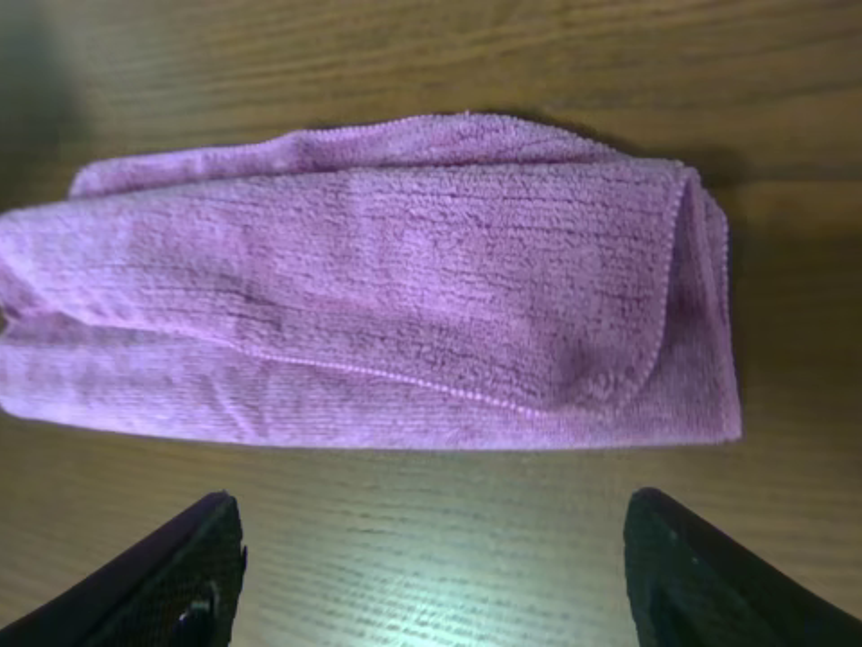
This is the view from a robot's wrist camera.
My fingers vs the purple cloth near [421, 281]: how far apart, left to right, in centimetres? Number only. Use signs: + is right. -0.2
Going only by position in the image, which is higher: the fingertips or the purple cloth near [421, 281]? the purple cloth near [421, 281]
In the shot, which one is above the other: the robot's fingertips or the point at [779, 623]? the robot's fingertips
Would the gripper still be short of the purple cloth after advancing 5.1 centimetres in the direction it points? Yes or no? yes
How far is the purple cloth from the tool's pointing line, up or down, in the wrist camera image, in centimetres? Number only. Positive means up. +0.4
